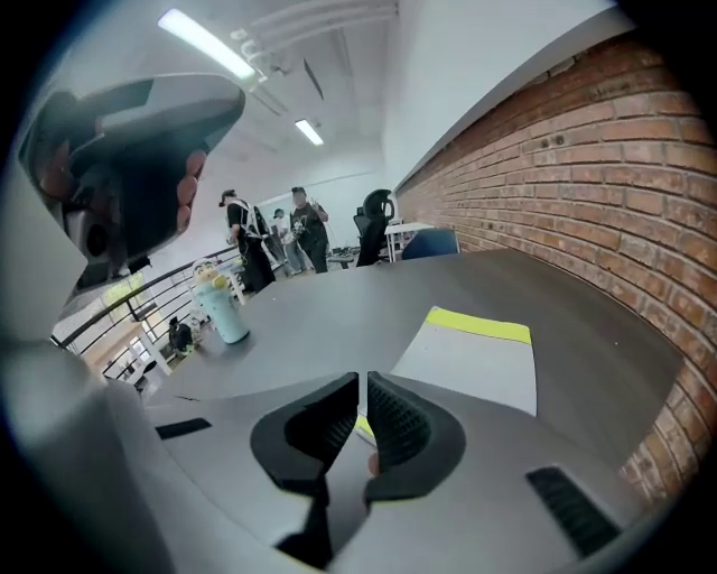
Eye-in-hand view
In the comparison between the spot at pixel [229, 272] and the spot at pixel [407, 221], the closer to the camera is the spot at pixel [229, 272].
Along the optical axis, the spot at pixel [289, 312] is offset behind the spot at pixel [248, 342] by 5 inches.
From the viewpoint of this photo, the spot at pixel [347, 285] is 23 inches away.
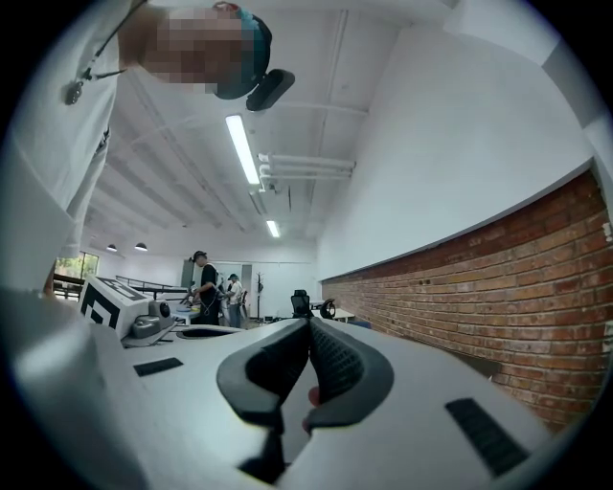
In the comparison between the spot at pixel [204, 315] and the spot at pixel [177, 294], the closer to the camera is the spot at pixel [204, 315].
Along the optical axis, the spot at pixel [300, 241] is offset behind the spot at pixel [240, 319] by 69 inches.
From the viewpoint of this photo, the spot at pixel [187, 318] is 67 inches away.
